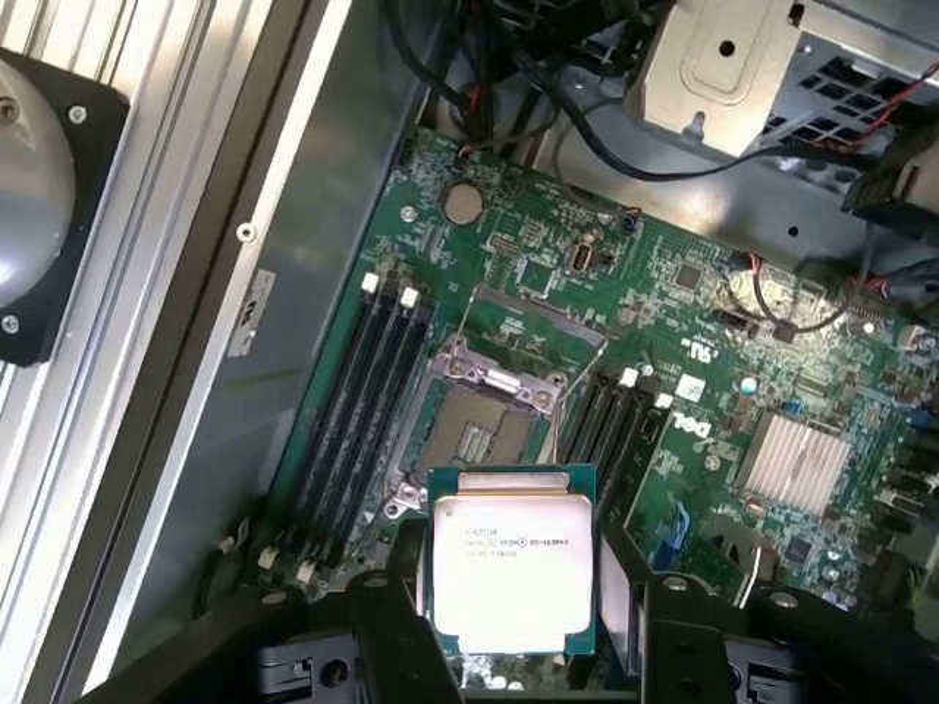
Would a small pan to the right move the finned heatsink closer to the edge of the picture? no
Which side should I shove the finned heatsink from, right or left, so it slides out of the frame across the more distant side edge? right
